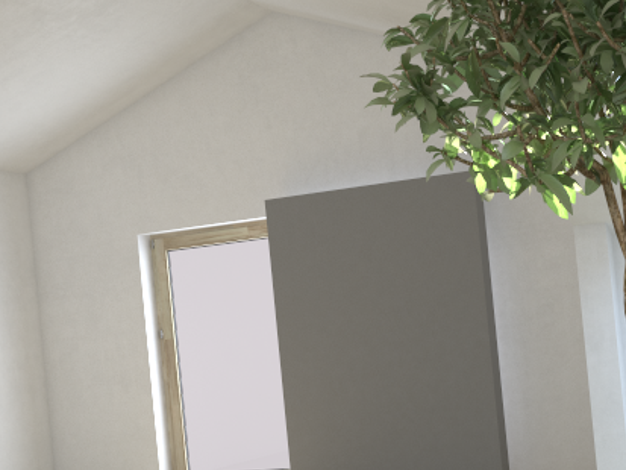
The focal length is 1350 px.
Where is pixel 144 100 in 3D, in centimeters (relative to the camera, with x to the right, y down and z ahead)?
(-132, -105, 1077)

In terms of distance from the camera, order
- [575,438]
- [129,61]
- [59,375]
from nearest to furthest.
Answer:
[575,438] < [129,61] < [59,375]

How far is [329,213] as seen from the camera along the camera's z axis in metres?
9.76

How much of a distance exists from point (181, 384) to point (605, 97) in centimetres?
889

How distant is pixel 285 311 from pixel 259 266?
2.56 ft

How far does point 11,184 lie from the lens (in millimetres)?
10986

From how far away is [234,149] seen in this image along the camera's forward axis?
10.4 metres

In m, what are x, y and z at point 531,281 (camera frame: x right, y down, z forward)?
(1.54, 0.33, 9.46)

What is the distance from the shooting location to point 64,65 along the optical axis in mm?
9625

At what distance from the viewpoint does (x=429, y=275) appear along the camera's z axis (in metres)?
9.44

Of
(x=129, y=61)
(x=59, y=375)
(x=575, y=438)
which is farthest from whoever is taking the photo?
(x=59, y=375)

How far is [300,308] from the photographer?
32.2 ft

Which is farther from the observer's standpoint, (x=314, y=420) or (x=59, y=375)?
(x=59, y=375)

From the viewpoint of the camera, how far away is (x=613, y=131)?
2138 millimetres

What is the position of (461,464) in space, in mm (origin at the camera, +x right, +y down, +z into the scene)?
(1038, 1604, 9283)

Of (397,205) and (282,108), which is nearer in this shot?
(397,205)

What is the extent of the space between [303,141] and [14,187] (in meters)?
2.50

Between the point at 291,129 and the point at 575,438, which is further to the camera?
the point at 291,129

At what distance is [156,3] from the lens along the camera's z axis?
30.7 ft

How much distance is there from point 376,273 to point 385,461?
4.41 feet

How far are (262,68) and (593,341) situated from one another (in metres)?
3.55

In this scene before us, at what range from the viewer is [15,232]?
11.0 metres

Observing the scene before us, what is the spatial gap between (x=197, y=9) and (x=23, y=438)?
3656 mm
